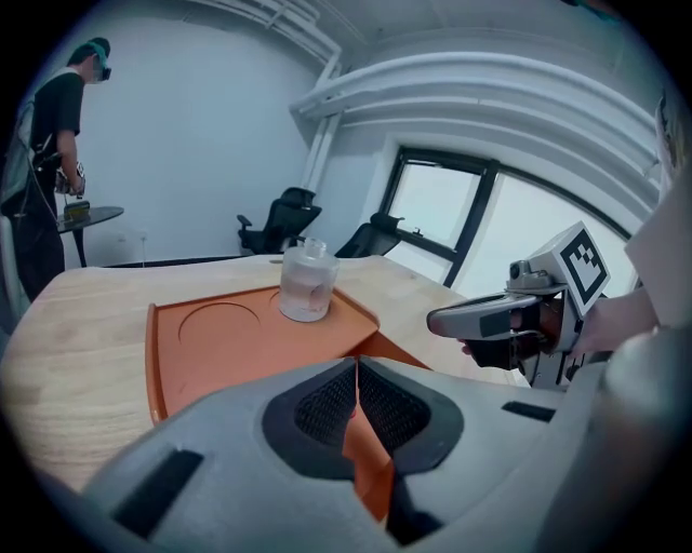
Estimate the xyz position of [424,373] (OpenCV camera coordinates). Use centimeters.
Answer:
(3.9, 5.0, 7.5)

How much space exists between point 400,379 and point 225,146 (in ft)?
7.003

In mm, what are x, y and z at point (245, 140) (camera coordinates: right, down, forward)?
(-1088, -1424, 1230)

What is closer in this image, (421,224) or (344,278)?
(344,278)

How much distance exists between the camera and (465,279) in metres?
1.251

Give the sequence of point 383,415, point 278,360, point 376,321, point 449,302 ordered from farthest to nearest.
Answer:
point 449,302 → point 376,321 → point 278,360 → point 383,415

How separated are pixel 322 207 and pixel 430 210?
1176mm

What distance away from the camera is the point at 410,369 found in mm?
80

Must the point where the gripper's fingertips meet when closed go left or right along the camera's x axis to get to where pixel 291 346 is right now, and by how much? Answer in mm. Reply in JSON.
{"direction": "left", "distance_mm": 66}

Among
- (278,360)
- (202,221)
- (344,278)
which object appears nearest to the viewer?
(278,360)

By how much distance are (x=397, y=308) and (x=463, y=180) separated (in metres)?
1.435

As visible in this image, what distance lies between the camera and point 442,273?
4.442 ft

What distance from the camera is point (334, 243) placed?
1.752 meters

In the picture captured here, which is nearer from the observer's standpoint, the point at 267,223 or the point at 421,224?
the point at 267,223

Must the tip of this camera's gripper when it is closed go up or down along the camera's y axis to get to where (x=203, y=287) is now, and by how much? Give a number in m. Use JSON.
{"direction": "up", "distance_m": 0.032}

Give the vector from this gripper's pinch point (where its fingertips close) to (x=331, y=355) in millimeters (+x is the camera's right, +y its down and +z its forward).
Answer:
(-27, 25, 43)

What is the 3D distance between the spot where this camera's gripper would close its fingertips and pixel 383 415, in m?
0.044

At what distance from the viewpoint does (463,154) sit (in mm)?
1055

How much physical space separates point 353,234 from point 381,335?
1455 millimetres

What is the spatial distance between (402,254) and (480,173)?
101.7 centimetres

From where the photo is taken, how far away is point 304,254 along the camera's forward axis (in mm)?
175

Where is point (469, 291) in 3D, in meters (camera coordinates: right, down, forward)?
(1.030, 0.118, 1.233)

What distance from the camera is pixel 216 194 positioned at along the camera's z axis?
1.309 metres

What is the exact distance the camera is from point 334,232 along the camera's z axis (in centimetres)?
173.5

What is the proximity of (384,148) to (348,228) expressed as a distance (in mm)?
848

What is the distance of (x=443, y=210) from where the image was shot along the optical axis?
1.295 meters

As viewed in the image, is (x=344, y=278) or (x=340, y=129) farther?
(x=340, y=129)
